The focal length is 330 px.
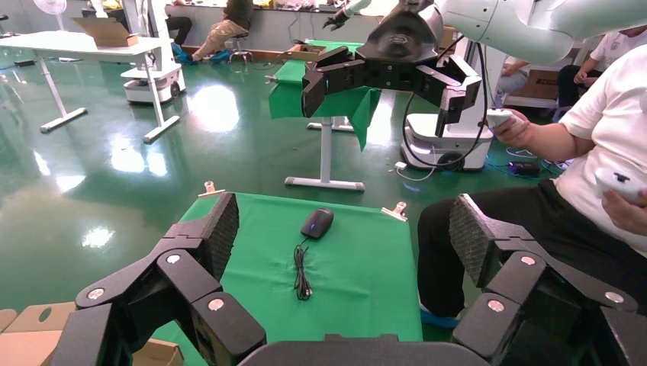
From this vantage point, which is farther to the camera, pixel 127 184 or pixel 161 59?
pixel 161 59

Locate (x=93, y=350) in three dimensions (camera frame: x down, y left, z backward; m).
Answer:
(0.037, 0.052, -0.074)

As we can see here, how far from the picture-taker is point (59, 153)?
2.96 metres

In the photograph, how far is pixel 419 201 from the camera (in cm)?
249.1

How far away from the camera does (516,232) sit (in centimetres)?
12.2

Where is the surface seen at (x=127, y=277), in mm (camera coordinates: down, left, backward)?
(27, 59, -98)

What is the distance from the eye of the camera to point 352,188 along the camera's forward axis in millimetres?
2581

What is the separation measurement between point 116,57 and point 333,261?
3.08m

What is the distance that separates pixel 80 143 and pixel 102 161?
18.65 inches

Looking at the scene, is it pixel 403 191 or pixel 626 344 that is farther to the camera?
pixel 403 191

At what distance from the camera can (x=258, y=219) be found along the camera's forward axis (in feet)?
3.09

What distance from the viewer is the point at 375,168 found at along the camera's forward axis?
2.87m

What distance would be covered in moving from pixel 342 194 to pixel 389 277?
1.74 meters

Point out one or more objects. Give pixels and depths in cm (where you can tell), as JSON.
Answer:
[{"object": "black mouse", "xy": [317, 223], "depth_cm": 90.8}, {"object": "seated person", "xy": [580, 176]}]

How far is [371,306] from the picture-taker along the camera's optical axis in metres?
0.72

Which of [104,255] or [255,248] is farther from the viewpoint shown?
[104,255]

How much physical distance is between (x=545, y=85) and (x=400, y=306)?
4569 millimetres

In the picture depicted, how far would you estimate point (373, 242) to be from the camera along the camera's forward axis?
0.89m
